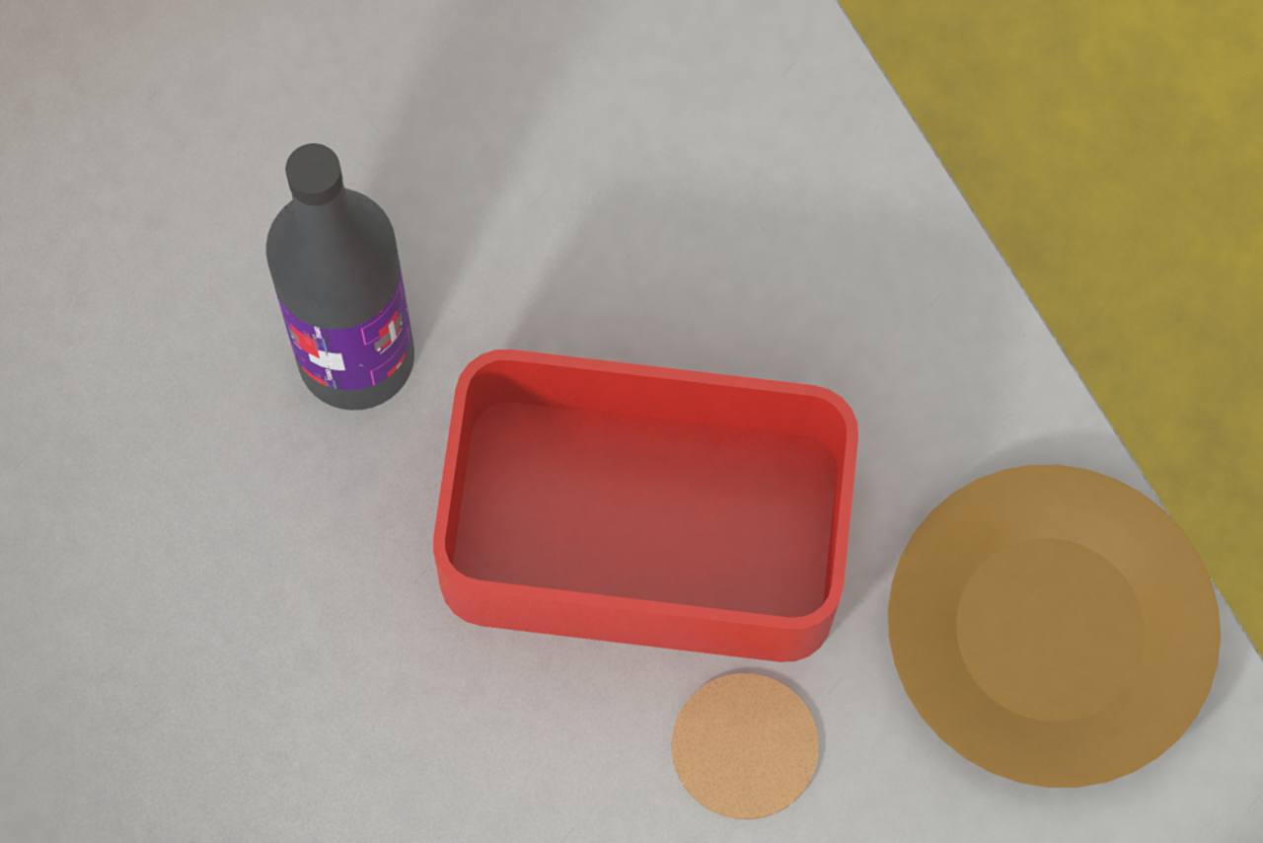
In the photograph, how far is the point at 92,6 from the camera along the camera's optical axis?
1.917 metres

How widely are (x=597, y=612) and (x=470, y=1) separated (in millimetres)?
455

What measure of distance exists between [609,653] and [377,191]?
0.348m

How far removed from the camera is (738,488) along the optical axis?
181.4 centimetres

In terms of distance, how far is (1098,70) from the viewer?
2.681 m

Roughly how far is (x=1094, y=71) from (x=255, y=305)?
1102 millimetres

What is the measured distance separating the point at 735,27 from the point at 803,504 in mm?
338

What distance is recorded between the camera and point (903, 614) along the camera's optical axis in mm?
1775

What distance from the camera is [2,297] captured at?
1850mm

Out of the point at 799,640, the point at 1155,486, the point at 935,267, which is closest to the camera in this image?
the point at 799,640

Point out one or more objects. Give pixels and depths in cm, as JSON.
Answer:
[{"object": "bin", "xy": [645, 504], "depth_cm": 180.9}, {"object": "plate", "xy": [1054, 626], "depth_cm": 178.7}]

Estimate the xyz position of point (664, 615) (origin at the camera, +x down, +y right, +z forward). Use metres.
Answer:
(0.116, 0.020, 1.706)

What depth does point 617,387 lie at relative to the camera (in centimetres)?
177.7

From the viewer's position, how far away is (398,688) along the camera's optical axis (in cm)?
177.3

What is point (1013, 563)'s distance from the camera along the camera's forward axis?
70.85 inches

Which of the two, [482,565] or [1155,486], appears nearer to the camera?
[482,565]

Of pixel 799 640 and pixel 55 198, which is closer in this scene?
pixel 799 640

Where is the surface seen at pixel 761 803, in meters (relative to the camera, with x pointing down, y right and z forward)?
(0.234, 0.080, 1.749)
